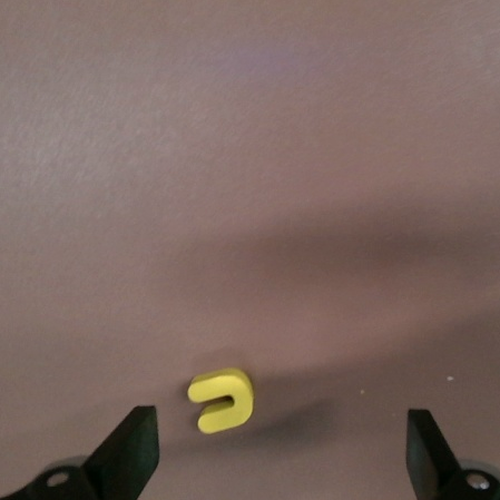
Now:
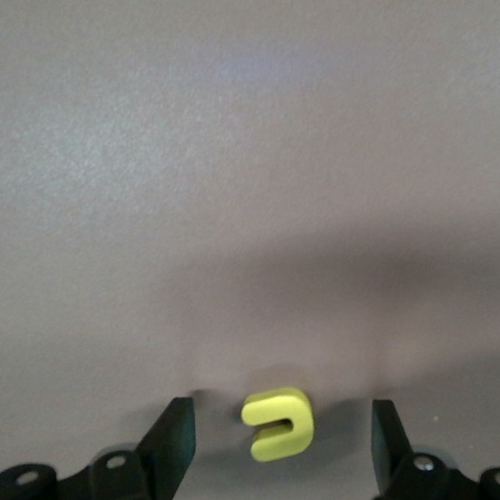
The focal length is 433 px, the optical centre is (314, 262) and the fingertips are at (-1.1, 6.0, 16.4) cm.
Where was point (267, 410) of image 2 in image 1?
[211, 389]
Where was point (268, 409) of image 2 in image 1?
[212, 387]
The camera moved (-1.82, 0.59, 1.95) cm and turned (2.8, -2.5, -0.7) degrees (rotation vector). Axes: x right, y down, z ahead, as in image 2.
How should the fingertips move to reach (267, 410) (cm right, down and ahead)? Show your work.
In image 1: (211, 389)
Lens distortion: small
With the camera's turn undone = (211, 389) rotated by (-2.8, 2.5, 0.7) degrees = (228, 410)
Parallax in x = 228 - 267 = -39 px
Pixels from centre = 228 - 314 = -86 px
Depth = (focal length · move right - pixels from centre · move ahead) / parallax = (433 · (-1.82) - (-86) · 1.95) / (-39) = (-788.06 - (-167.7)) / (-39) = -620.36 / (-39) = 15.9 cm
Right of the camera = (x - centre x) · depth / focal length = (267 - 314) · 15.9 / 433 = -1.7 cm
Down from the camera = (y - centre y) · depth / focal length = (410 - 262) · 15.9 / 433 = 5.4 cm
Offset = (right, down, depth) - fingertips = (-1.7, 5.4, 15.9) - (-1.1, 6.0, 16.4) = (-0.6, -0.6, -0.5) cm
Between the fingers? yes
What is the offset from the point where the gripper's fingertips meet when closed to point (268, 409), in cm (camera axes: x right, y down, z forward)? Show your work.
In image 1: (212, 387)
Lens distortion: small
With the camera's turn undone = (212, 387) rotated by (-2.8, 2.5, 0.7) degrees = (229, 408)
Parallax in x = 229 - 268 = -39 px
Pixels from centre = 229 - 314 = -85 px
Depth = (focal length · move right - pixels from centre · move ahead) / parallax = (433 · (-1.82) - (-85) · 1.95) / (-39) = (-788.06 - (-165.75)) / (-39) = -622.31 / (-39) = 16.0 cm
Right of the camera = (x - centre x) · depth / focal length = (268 - 314) · 16.0 / 433 = -1.7 cm
Down from the camera = (y - centre y) · depth / focal length = (409 - 262) · 16.0 / 433 = 5.4 cm
Offset = (right, down, depth) - fingertips = (-1.7, 5.4, 16.0) - (-1.1, 6.0, 16.4) = (-0.6, -0.6, -0.4) cm
Between the fingers? yes
